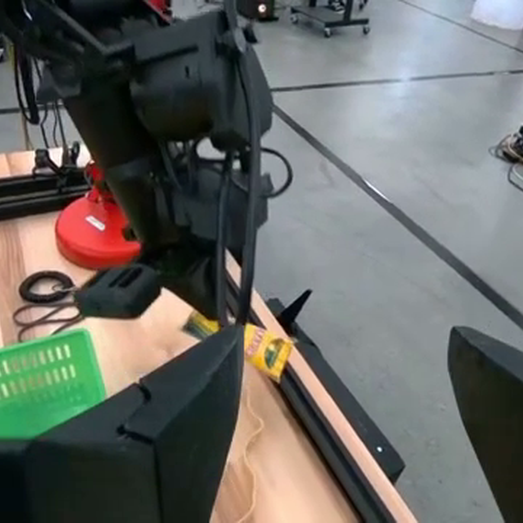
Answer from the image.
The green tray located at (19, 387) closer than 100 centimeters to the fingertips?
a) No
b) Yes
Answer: b)
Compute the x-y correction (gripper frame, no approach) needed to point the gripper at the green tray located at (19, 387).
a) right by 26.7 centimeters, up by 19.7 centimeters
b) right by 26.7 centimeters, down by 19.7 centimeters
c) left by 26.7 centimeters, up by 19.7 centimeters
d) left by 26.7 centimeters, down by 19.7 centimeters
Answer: d)
